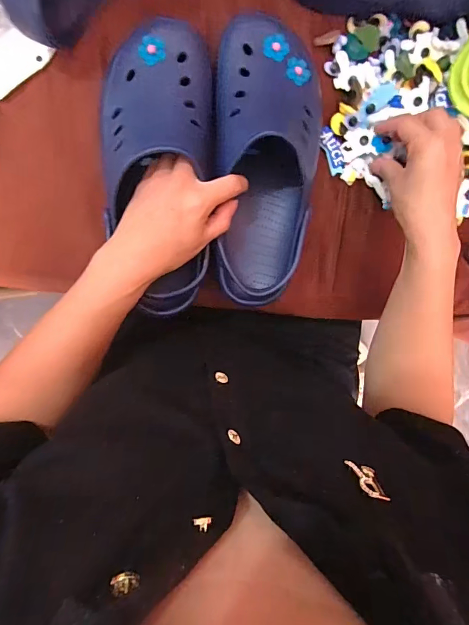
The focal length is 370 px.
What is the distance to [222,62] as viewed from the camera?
0.368 m

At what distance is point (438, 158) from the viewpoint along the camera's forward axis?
35.3cm

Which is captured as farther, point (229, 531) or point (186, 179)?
point (186, 179)

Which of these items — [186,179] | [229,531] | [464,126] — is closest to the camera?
[229,531]

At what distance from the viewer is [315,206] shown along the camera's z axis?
454 millimetres

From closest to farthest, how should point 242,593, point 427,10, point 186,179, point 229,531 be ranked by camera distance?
point 242,593 < point 229,531 < point 186,179 < point 427,10

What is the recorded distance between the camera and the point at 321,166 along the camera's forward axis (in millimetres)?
442

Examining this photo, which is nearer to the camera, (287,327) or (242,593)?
(242,593)

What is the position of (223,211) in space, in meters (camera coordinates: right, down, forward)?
(-0.011, -0.099, 0.366)

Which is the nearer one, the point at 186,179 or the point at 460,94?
the point at 186,179

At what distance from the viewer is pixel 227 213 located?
36.8 cm

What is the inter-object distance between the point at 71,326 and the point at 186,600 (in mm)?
240

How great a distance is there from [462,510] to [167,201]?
38.6 cm

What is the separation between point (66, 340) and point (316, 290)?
0.925 ft

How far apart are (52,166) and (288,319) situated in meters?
0.335

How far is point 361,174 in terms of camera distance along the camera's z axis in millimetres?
442

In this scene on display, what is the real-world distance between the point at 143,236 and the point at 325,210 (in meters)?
0.232

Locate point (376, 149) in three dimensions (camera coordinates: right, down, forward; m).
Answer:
(0.163, -0.188, 0.430)

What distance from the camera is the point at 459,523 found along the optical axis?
0.337 metres

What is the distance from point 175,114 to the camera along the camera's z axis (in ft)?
1.168

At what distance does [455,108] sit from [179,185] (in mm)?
336

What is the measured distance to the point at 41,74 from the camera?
1.301 feet

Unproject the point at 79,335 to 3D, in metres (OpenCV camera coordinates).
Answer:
(-0.139, 0.020, 0.337)
